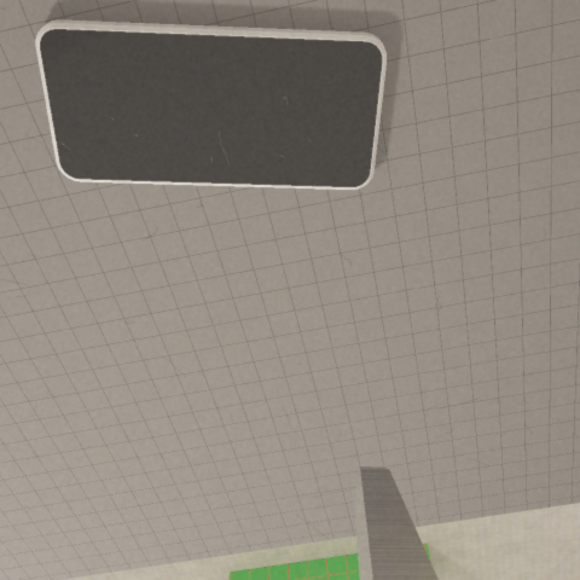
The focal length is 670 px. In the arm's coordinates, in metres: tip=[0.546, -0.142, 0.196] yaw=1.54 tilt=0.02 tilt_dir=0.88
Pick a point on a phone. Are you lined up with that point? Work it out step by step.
Phone: pixel (212, 104)
Spot straight below the gripper: (222, 127)
Error right in the picture ≈ -0.004 m
Error up in the picture ≈ 0.010 m
Picture right, in the arm's axes = (cos(yaw), sin(yaw)) = (cos(1.54), sin(1.54)) = (0.031, 1.000)
Picture up, in the arm's axes = (-sin(yaw), cos(yaw)) = (-1.000, 0.031)
Move = error right × picture right + error up × picture up = -0.004 × (0.031, 1.000) + 0.010 × (-1.000, 0.031) = (-0.010, -0.004) m
Goal = tip + move = (0.546, -0.142) + (-0.010, -0.004) = (0.536, -0.146) m
Length of the move = √((-0.010)² + (-0.004)²) = 0.011 m
Lined up (within 0.02 m)? 0.011 < 0.02, so yes
